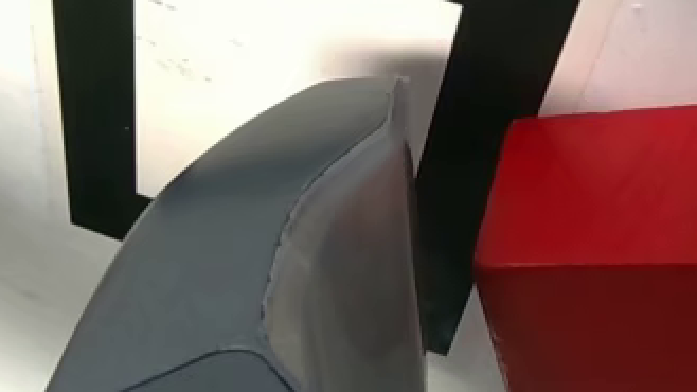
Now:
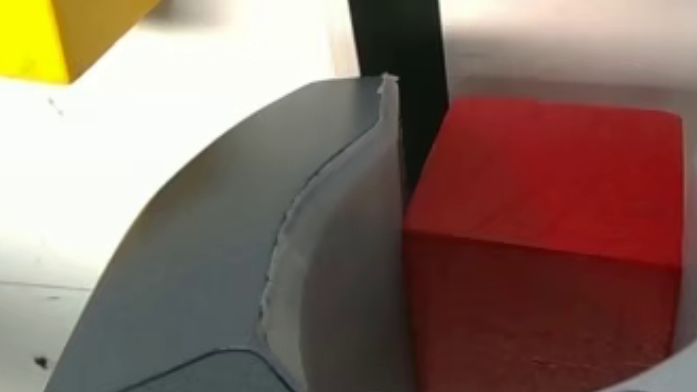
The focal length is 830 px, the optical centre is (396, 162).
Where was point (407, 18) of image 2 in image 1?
out of view
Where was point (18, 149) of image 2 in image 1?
out of view
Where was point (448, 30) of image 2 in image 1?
out of view
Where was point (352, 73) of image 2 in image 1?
out of view
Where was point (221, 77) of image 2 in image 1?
out of view
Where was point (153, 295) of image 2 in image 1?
on the gripper
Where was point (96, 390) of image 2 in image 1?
on the gripper
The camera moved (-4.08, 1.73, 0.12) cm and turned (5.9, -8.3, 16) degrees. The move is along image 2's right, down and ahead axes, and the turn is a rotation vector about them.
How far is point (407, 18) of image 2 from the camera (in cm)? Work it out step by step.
In image 1: out of view, so can't triangulate
Depth by eye ≈ 16.2 cm
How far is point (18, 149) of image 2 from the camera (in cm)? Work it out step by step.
In image 1: out of view, so can't triangulate
Depth by eye ≈ 20.7 cm
